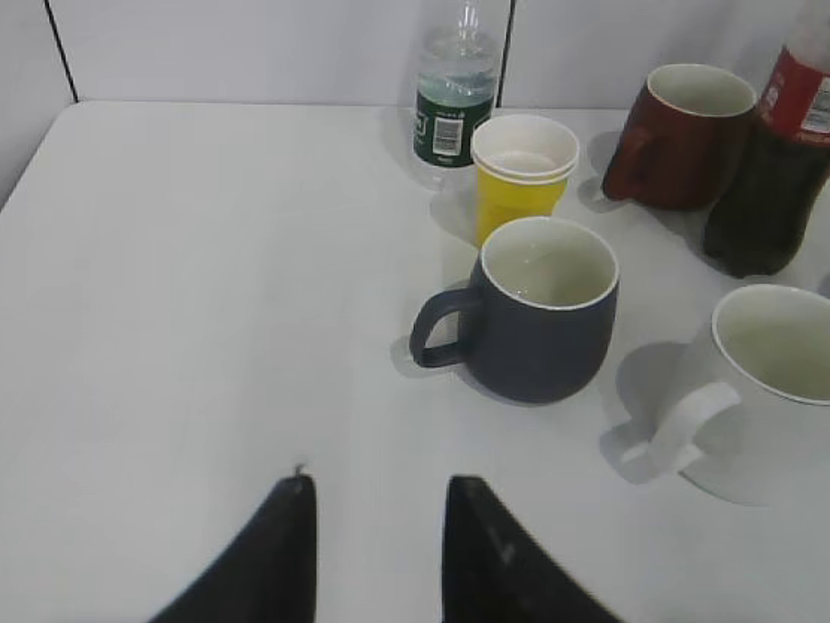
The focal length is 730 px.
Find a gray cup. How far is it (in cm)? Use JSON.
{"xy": [542, 307], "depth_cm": 38.4}
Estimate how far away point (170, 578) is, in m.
0.366
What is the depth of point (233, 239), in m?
0.546
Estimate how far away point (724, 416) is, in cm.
36.7
